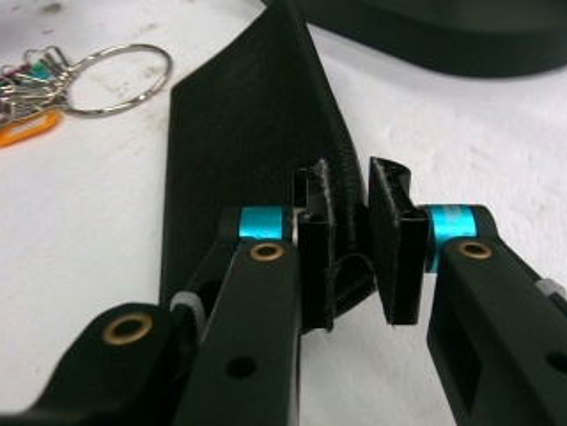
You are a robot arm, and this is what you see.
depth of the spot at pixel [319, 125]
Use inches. 6.0 in
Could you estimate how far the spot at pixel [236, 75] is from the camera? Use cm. 21.3 cm
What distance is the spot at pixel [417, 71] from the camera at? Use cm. 23.4 cm
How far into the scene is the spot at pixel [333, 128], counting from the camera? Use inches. 5.7 in
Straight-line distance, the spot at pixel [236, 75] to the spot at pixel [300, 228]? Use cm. 15.3 cm
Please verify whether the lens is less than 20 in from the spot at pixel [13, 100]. yep
